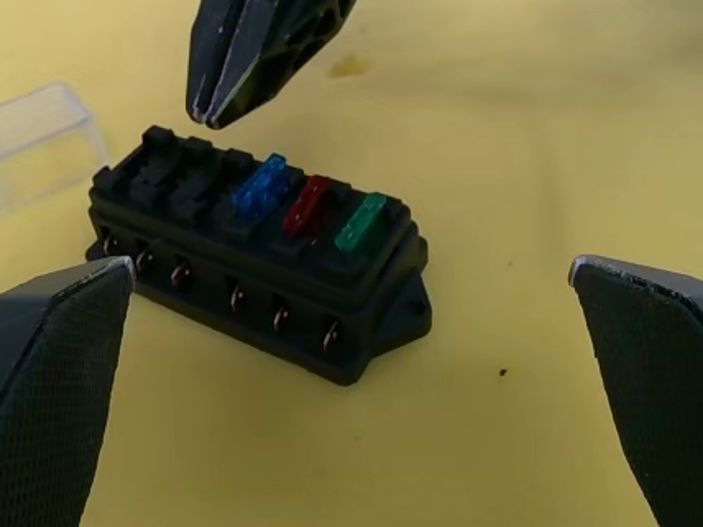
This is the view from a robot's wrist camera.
the fuse box measured width: 4.8 cm
est. length of the fuse box: 10.0 cm
